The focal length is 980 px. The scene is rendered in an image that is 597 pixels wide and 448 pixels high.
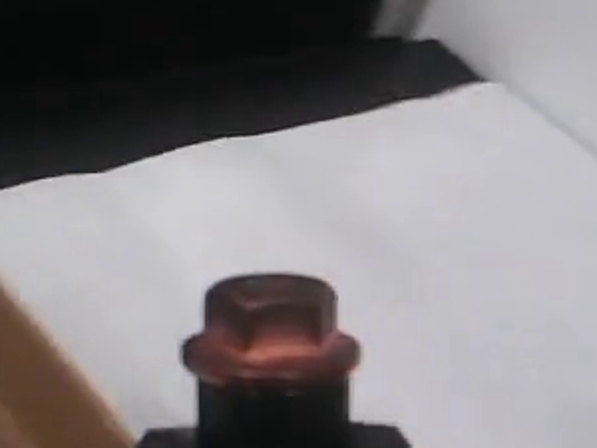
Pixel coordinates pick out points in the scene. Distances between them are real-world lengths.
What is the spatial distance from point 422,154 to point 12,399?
0.333 metres

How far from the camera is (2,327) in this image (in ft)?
1.190

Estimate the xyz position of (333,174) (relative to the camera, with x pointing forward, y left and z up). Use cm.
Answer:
(57.4, -2.0, 2.9)

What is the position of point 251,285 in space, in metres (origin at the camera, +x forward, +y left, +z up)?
(0.109, 0.005, -0.007)

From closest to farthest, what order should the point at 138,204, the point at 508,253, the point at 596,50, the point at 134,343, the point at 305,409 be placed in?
the point at 305,409, the point at 134,343, the point at 138,204, the point at 508,253, the point at 596,50

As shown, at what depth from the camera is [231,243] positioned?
499 mm

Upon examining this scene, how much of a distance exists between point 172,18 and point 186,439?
0.505 meters

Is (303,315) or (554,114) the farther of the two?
(554,114)

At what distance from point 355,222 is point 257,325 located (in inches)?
17.50

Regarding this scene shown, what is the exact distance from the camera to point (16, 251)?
443 millimetres

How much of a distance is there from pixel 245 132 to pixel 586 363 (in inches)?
9.04

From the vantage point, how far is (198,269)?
0.477m

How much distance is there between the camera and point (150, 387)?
1.361ft

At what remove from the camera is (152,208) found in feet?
1.630

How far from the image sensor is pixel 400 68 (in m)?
0.710

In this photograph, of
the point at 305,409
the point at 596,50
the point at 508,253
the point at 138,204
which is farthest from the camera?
the point at 596,50

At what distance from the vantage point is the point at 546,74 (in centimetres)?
70.7

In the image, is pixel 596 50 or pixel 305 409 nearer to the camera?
pixel 305 409

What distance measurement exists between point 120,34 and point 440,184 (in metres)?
0.212

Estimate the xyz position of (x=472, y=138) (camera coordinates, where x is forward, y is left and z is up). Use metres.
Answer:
(0.659, -0.115, 0.057)

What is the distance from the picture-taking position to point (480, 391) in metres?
0.485

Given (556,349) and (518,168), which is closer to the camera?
(556,349)

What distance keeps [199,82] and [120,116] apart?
0.235ft
